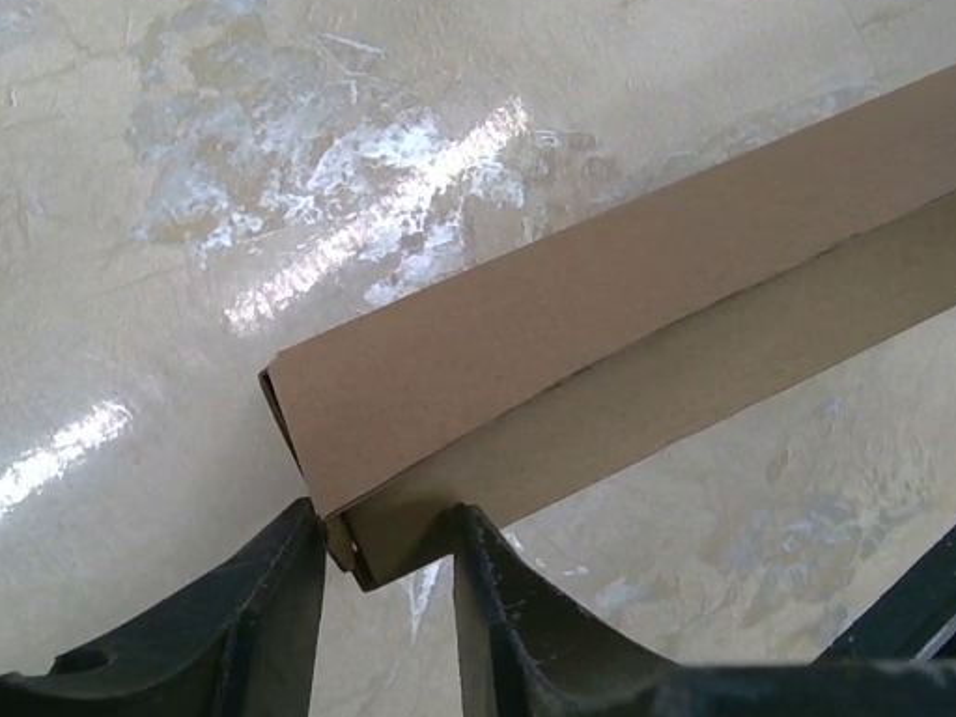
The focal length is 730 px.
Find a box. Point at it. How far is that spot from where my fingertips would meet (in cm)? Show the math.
Where the fingertips would meet: at (387, 516), depth ≈ 14.8 cm
Box: at (542, 370), depth ≈ 14.5 cm
Forward = object depth − fingertip depth = 14.5 − 14.8 = -0.3 cm
Right of the fingertips ≈ 3.1 cm
Down from the fingertips ≈ -2.9 cm
Total distance = √(forward² + right² + down²) = √((-0.3)² + 3.1² + (-2.9)²) = 4.3 cm
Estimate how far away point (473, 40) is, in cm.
24.8
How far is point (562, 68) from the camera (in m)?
0.25
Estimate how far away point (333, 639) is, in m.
0.24
